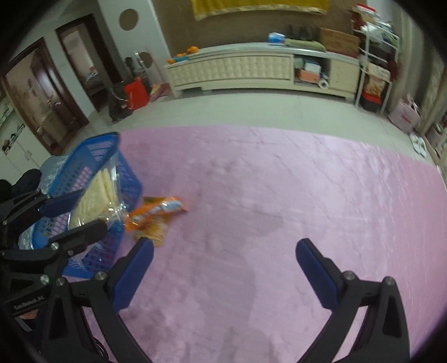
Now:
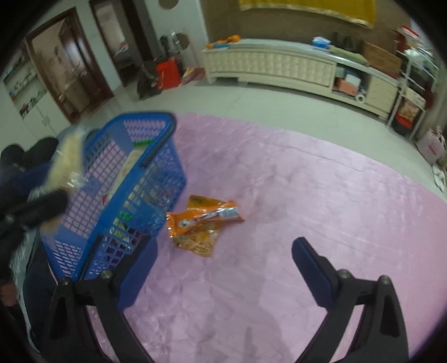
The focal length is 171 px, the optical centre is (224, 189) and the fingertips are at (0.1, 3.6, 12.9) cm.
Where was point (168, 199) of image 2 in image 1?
[126, 203]
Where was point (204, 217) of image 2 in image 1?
[151, 213]
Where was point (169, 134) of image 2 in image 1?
[112, 150]
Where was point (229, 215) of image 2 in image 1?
[173, 207]
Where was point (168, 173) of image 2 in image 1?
[123, 183]
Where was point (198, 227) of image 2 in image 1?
[149, 222]
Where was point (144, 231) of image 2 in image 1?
[112, 233]
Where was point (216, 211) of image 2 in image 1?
[160, 206]
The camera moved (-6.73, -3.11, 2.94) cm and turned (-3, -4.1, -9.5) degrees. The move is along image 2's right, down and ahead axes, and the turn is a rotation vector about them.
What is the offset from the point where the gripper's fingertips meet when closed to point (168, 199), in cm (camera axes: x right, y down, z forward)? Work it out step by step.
Same point in image 1: (126, 203)
Lens distortion: too large to triangulate
Estimated depth ≈ 25.1 cm
Right of the camera ≈ -8.5 cm
Down from the camera ≈ 1.5 cm
Offset = (right, down, depth) − fingertips = (-8.5, 1.5, 25.1) − (0.1, 3.6, 12.9) = (-8.6, -2.1, 12.2) cm
Between the fingers? no
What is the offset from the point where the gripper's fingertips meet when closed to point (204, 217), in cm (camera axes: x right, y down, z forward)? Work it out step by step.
Same point in image 1: (151, 213)
Lens distortion: too large to triangulate
Estimated depth ≈ 22.5 cm
Right of the camera = (x − centre x) × depth / focal length = (204 − 224) × 22.5 / 171 = -2.6 cm
Down from the camera = (y − centre y) × depth / focal length = (217 − 189) × 22.5 / 171 = 3.7 cm
Offset = (right, down, depth) − fingertips = (-2.6, 3.7, 22.5) − (0.1, 3.6, 12.9) = (-2.7, 0.1, 9.6) cm
Between the fingers? no
